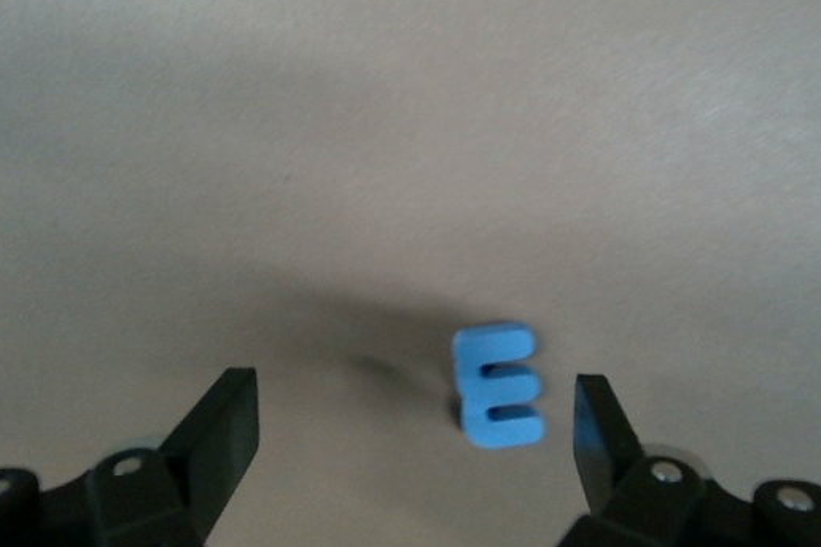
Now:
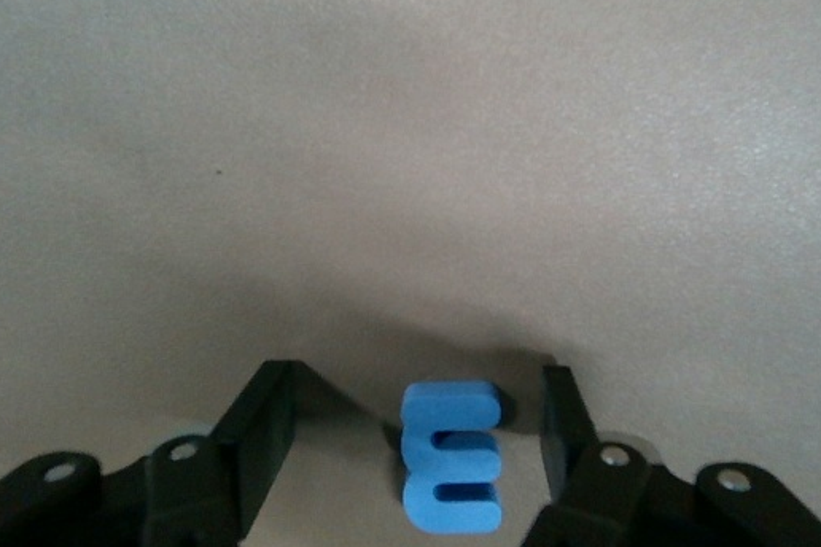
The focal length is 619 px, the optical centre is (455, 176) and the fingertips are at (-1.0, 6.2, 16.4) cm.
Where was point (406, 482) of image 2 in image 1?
[462, 407]
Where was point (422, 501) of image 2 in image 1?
[476, 422]
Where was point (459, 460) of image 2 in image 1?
[504, 386]
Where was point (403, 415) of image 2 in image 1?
[454, 354]
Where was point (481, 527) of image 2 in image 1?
[526, 439]
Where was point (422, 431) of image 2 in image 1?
[471, 366]
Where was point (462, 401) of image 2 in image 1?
[501, 339]
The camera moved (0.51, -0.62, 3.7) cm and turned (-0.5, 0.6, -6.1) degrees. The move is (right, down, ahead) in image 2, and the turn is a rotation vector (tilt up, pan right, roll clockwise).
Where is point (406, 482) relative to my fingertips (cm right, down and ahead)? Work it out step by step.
In image 1: (462, 407)
Lens distortion: small
Without the rotation = (462, 407) rotated by (0.5, -0.6, 6.1) degrees = (431, 400)
Parallax in y = 400 - 482 = -82 px
Pixels from centre = 400 - 176 = 224 px
Depth = (focal length · move down - pixels from centre · move ahead) / parallax = (619 · (-0.62) - 224 · 3.7) / (-82) = (-383.78 - 828.8) / (-82) = -1212.58 / (-82) = 14.8 cm
Right of the camera = (x - centre x) · depth / focal length = (406 - 455) · 14.8 / 619 = -1.2 cm
Down from the camera = (y - centre y) · depth / focal length = (482 - 176) · 14.8 / 619 = 7.3 cm
Offset = (right, down, depth) - fingertips = (-1.2, 7.3, 14.8) - (-1.0, 6.2, 16.4) = (-0.2, 1.1, -1.6) cm
Between the fingers? maybe
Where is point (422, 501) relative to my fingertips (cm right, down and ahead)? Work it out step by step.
In image 1: (476, 422)
Lens distortion: small
Without the rotation = (476, 422) rotated by (0.5, -0.6, 6.1) degrees = (444, 416)
Parallax in y = 416 - 501 = -85 px
Pixels from centre = 416 - 176 = 240 px
Depth = (focal length · move down - pixels from centre · move ahead) / parallax = (619 · (-0.62) - 240 · 3.7) / (-85) = (-383.78 - 888) / (-85) = -1271.78 / (-85) = 15.0 cm
Right of the camera = (x - centre x) · depth / focal length = (422 - 455) · 15.0 / 619 = -0.8 cm
Down from the camera = (y - centre y) · depth / focal length = (501 - 176) · 15.0 / 619 = 7.9 cm
Offset = (right, down, depth) - fingertips = (-0.8, 7.9, 15.0) - (-1.0, 6.2, 16.4) = (0.2, 1.7, -1.4) cm
Between the fingers? maybe
